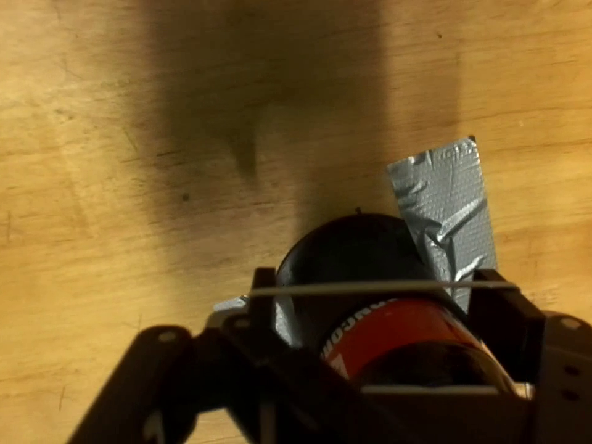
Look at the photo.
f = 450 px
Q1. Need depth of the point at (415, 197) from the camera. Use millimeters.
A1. Approximately 245 millimeters

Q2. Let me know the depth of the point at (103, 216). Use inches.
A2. Approximately 9.1 inches

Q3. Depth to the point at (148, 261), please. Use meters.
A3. Approximately 0.244 meters

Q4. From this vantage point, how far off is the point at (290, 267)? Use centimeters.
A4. Approximately 24.3 centimeters

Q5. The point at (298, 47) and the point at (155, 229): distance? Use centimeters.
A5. Approximately 11.6 centimeters

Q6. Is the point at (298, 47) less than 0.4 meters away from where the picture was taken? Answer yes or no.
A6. Yes

